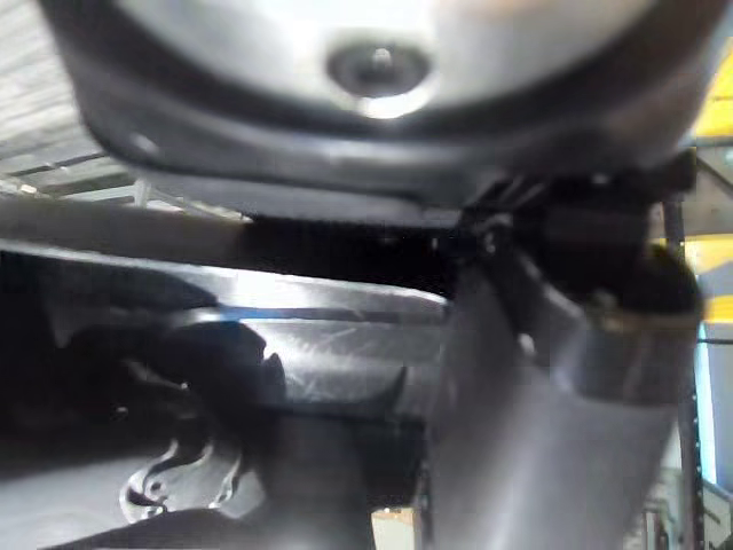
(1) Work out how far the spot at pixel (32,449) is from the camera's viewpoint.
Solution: 82 mm
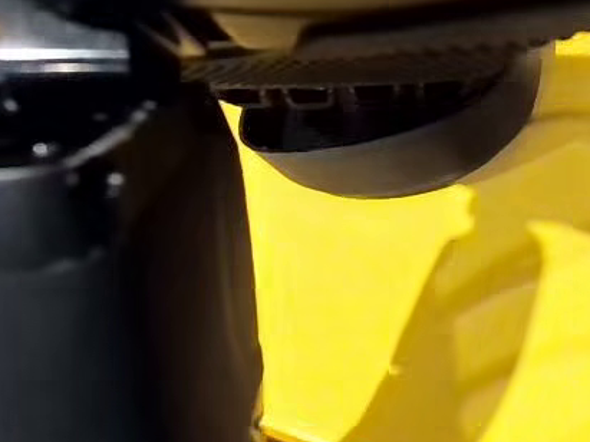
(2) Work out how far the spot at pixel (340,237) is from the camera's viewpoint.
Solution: 172 mm
